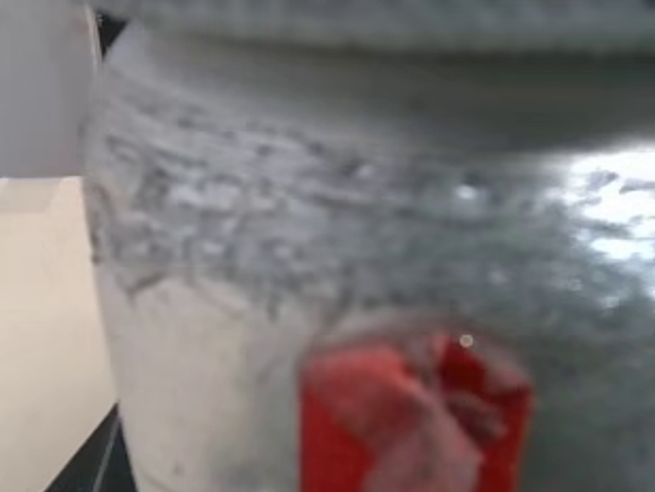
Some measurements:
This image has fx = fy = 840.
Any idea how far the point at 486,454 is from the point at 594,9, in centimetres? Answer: 2.9 centimetres
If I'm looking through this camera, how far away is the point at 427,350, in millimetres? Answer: 54 millimetres
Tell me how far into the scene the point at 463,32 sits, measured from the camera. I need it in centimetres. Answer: 5.1 centimetres
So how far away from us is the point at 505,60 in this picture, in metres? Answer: 0.052 metres
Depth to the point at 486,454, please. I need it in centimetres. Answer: 5.4 centimetres
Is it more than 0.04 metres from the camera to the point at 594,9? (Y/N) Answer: Y
